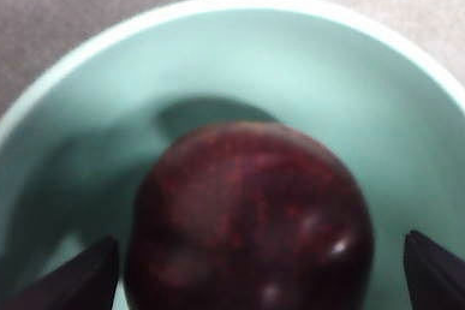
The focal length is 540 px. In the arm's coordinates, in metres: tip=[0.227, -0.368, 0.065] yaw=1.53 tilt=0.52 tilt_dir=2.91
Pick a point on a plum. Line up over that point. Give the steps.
Plum: pixel (249, 275)
Where the gripper would land: (268, 249)
Gap right in the image ≈ -0.006 m
Gap up in the image ≈ -0.003 m
Image right, in the arm's axes = (cos(yaw), sin(yaw)) = (cos(1.53), sin(1.53)) = (0.041, 0.999)
Image up, in the arm's axes = (-sin(yaw), cos(yaw)) = (-0.999, 0.041)
Move = gap right × image right + gap up × image up = -0.006 × (0.041, 0.999) + (-0.003) × (-0.999, 0.041) = (0.003, -0.006) m
New position = tip + move = (0.227, -0.368) + (0.003, -0.006) = (0.230, -0.374) m
Distance to move = √(0.003² + (-0.006)²) = 0.007 m
Lined up before moving (within 0.02 m)? 0.007 < 0.02, so yes
